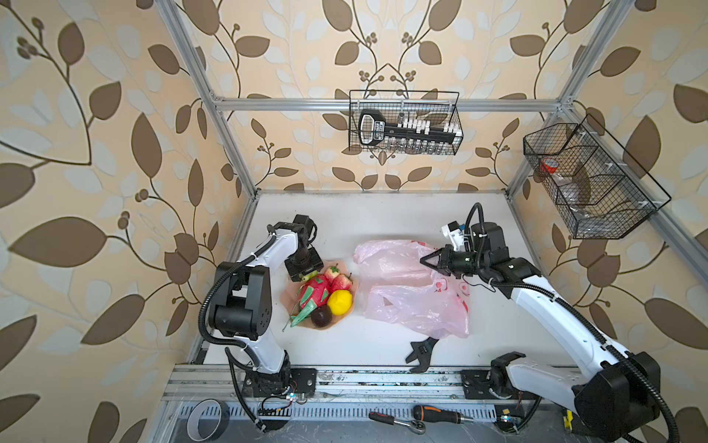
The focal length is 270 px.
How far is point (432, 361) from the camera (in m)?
0.804
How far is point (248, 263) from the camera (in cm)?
51.9
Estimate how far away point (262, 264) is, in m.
0.515
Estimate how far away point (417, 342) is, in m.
0.821
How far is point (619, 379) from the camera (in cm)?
38.6
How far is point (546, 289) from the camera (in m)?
0.505
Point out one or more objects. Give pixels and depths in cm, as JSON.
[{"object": "yellow lemon", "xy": [339, 302], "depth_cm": 82.6}, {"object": "dark purple mangosteen", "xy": [321, 316], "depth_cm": 78.4}, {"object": "black socket set holder", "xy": [374, 129], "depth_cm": 85.6}]
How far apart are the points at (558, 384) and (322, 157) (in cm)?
99.0
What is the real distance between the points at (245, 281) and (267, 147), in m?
0.719
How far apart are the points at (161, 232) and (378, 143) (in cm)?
68.0
